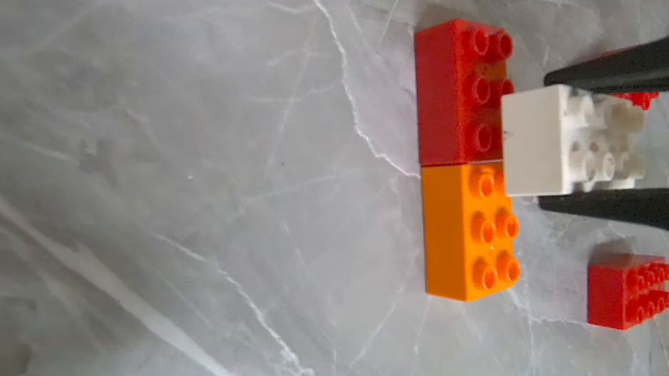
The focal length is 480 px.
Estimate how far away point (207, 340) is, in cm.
13.6
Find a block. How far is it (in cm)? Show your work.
Pixel: (473, 266)
Endpoints: (467, 164), (474, 299)
Size in pixels = sqrt((474 - 467)**2 + (299 - 164)**2) = 135 px
Physical size ~ 4.7 cm
Depth = focal length * physical size / size in pixels = 480 * 4.7 / 135 = 16.7 cm
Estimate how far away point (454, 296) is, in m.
0.181
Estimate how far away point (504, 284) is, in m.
0.186
